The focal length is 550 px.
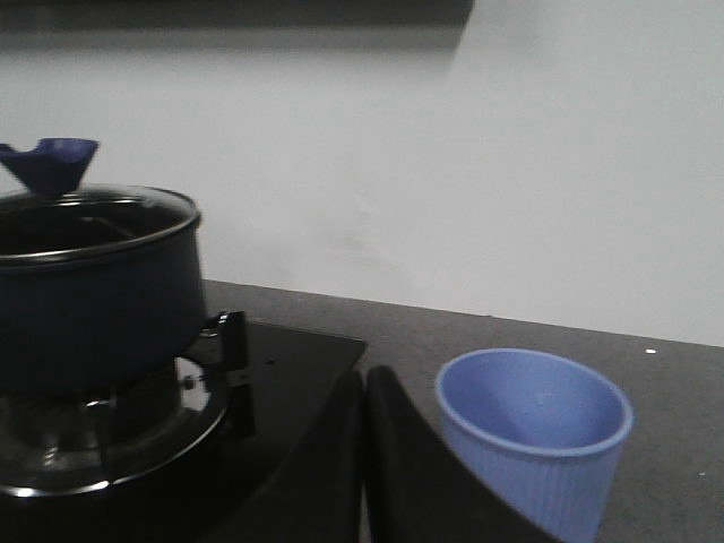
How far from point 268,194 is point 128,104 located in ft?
0.626

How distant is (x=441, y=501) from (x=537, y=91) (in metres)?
0.500

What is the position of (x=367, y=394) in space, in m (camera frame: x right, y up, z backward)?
(0.000, -0.024, -0.100)

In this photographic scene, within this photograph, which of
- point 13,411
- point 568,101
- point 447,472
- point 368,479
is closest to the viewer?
point 447,472

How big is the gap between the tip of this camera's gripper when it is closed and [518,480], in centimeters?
12.6

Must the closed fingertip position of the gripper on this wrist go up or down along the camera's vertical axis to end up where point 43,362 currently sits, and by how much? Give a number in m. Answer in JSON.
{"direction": "down", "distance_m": 0.025}

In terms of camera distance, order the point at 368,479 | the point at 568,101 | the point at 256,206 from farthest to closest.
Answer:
the point at 256,206 > the point at 568,101 > the point at 368,479

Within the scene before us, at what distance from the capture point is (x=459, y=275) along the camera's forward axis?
590mm

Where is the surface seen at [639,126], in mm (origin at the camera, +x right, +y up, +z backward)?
(242, 119, -496)

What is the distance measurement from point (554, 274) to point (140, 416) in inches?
15.78

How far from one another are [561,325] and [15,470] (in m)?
0.483

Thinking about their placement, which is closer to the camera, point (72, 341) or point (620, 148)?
point (72, 341)

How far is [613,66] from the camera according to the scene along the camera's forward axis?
485 millimetres

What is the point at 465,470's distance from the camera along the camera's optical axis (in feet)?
0.250

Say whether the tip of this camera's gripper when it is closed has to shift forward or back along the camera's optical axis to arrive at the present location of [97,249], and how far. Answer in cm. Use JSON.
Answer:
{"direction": "forward", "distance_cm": 18.3}

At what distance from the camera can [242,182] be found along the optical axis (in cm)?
62.6

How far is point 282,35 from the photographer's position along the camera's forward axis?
1.834 ft

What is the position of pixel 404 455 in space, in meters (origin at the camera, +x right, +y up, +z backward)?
(0.005, -0.028, -0.079)

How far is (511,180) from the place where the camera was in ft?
1.776

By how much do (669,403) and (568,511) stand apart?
0.887 ft

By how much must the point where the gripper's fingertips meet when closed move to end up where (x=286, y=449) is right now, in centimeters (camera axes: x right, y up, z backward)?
(-5.4, -9.4, -25.1)

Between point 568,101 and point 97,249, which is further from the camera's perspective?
point 568,101

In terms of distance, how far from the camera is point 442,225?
576 mm

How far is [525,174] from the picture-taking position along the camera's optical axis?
21.10 inches

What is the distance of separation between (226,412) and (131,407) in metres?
0.070

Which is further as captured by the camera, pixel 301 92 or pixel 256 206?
pixel 256 206

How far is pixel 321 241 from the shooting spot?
0.622 metres
